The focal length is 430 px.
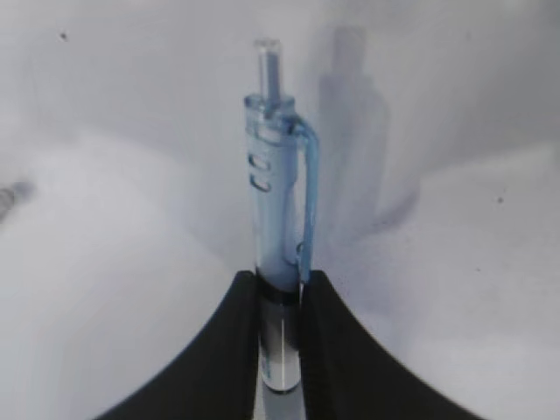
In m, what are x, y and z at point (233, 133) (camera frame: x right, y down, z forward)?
(-0.013, -0.016, 0.116)

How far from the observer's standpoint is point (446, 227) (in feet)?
0.409

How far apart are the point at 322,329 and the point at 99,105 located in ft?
0.265

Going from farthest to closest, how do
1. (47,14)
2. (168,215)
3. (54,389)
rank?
(54,389) → (168,215) → (47,14)

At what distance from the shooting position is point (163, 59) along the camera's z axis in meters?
0.109

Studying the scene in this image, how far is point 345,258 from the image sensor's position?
0.131 meters

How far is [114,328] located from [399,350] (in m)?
0.096

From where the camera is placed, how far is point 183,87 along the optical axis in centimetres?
11.1

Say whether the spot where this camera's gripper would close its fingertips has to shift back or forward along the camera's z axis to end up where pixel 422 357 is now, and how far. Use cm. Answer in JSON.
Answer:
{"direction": "forward", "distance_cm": 2.4}

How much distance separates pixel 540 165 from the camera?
116 millimetres

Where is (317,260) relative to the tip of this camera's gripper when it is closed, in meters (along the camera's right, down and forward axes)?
(0.012, -0.005, 0.010)

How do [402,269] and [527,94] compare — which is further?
[402,269]

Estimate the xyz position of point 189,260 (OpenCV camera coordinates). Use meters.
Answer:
(-0.029, 0.021, 0.134)

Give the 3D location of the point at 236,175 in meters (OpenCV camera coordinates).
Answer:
(-0.013, -0.005, 0.121)

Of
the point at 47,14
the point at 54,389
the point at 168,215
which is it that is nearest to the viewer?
the point at 47,14

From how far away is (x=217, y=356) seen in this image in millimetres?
77

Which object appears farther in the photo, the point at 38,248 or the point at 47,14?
the point at 38,248

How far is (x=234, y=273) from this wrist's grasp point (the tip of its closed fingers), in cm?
1.9

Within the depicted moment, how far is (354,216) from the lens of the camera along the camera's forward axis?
0.409 feet

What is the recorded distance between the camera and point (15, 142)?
12.0 centimetres

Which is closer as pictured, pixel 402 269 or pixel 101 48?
pixel 101 48

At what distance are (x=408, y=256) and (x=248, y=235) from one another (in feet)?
0.159

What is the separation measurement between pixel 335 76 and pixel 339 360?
2.65 inches

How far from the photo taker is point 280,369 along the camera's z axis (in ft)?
0.387

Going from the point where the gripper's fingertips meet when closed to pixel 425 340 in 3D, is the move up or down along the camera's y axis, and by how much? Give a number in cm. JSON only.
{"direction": "down", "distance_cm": 2.3}

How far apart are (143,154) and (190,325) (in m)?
0.061

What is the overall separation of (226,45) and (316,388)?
8.2cm
